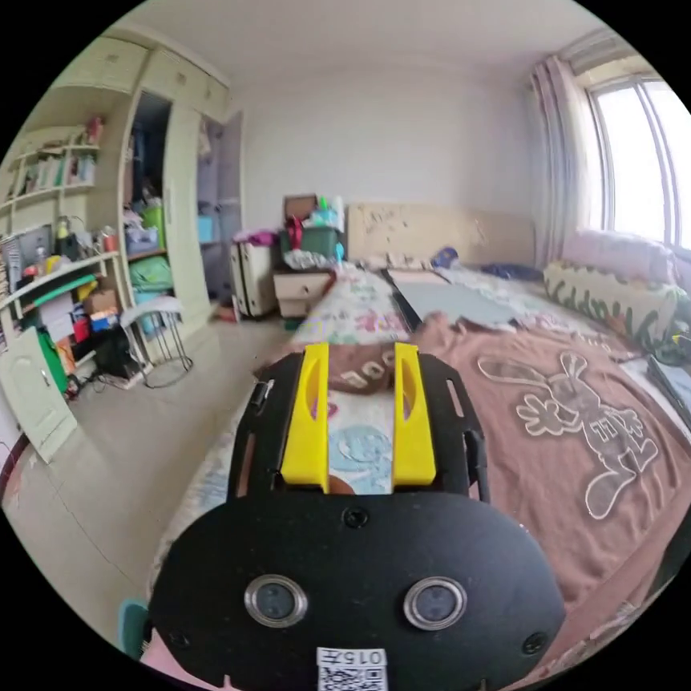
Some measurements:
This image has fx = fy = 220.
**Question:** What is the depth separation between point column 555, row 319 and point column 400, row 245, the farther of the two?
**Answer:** From the camera, point column 400, row 245 is more distant than point column 555, row 319 by 1.77 meters.

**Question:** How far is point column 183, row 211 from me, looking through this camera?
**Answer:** Measured from the camera, point column 183, row 211 is 2.05 meters away.

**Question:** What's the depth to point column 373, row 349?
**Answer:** The z-distance from the camera to point column 373, row 349 is 0.76 meters.

